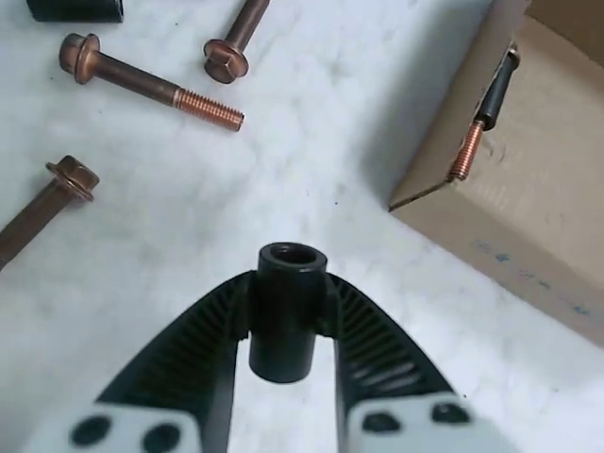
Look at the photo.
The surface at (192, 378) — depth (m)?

~0.086 meters

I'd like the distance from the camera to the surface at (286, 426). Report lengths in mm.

~167 millimeters

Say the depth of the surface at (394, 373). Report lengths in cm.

~9.0 centimeters

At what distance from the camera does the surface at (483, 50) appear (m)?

~0.192 meters

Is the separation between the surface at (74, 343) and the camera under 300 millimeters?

yes

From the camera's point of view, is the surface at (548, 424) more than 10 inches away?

no

